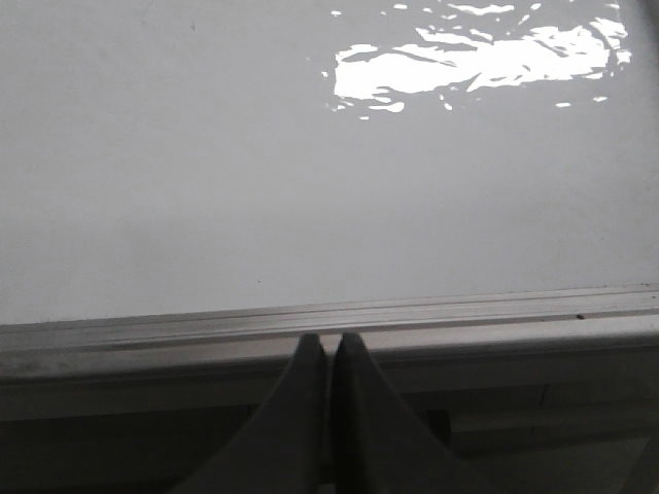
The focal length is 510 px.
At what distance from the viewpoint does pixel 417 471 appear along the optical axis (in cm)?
6.5

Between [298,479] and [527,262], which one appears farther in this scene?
[527,262]

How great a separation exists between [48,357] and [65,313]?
0.058 feet

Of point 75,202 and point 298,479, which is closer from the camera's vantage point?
point 298,479

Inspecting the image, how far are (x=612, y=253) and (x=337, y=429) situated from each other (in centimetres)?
13.8

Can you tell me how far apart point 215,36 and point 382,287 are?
0.377 feet

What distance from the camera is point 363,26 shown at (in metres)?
0.20

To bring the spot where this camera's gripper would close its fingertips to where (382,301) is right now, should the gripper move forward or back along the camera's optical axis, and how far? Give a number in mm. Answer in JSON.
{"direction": "forward", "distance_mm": 67}

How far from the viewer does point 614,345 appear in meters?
0.18

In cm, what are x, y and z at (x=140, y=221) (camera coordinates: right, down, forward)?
(-6.9, -0.2, 18.6)

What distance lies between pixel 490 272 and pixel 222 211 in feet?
0.33

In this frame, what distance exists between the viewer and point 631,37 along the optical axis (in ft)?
0.65

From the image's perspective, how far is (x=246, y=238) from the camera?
0.18 meters

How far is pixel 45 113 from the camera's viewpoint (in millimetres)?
190

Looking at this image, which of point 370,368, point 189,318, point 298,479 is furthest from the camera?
point 189,318

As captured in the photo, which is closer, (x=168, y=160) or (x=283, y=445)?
(x=283, y=445)

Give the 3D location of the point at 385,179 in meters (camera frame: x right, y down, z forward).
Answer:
(0.021, -0.018, 0.190)

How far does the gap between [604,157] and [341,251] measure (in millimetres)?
105

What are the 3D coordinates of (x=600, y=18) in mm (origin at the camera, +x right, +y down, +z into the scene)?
(106, -82, 200)

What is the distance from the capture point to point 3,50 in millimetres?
193

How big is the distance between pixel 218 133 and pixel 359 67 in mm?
60

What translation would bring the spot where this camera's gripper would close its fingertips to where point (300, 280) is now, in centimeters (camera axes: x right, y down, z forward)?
(-1.0, -1.3, 6.7)

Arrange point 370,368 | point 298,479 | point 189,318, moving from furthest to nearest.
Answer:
1. point 189,318
2. point 370,368
3. point 298,479

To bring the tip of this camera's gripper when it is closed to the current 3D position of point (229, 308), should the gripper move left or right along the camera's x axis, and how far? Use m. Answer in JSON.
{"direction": "left", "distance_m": 0.036}

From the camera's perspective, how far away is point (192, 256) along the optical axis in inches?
7.25

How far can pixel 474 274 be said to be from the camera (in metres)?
0.18

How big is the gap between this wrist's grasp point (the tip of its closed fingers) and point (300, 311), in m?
0.07
